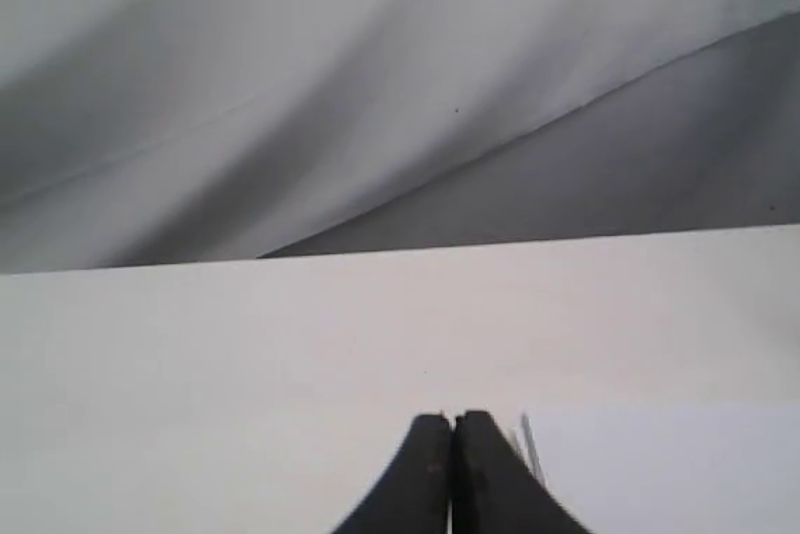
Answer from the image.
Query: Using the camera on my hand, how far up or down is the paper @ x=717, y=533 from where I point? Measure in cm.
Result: Down 18.1 cm
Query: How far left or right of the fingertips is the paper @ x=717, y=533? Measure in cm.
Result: Right 14.8 cm
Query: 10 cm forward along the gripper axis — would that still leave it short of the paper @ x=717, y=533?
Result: Yep
